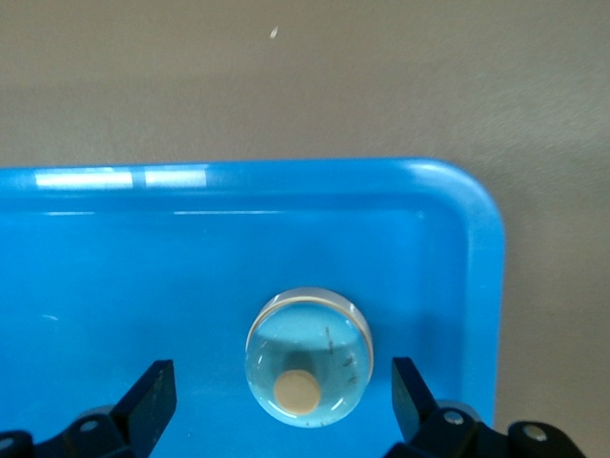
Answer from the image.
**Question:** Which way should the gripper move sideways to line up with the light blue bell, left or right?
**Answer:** right

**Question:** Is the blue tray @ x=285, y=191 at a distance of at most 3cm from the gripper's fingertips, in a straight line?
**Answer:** nope

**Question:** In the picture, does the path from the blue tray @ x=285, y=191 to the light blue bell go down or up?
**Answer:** down

